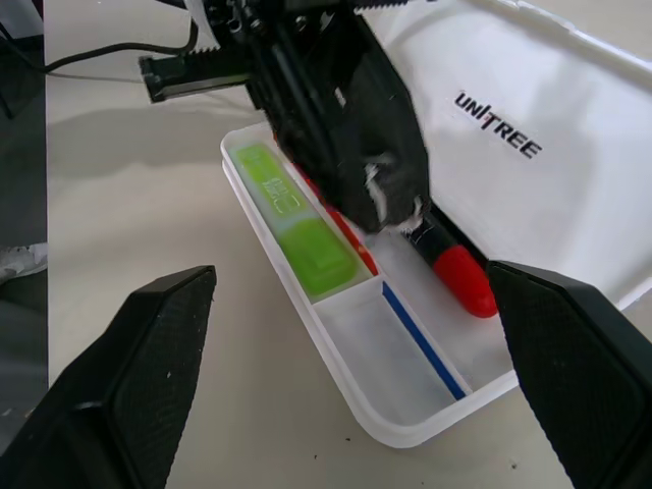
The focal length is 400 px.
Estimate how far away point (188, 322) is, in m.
0.08
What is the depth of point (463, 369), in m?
0.16
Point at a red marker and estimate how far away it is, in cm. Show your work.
Location: (449, 259)
Endpoints: (441, 279), (470, 255)
Apparent size = √((470 - 441)² + (279 - 255)²) = 38 px
Physical size ≈ 1.6 cm
Distance from the camera = focal length × physical size / apparent size = 400 × 1.6 / 38 = 16.8 cm
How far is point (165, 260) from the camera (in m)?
0.20
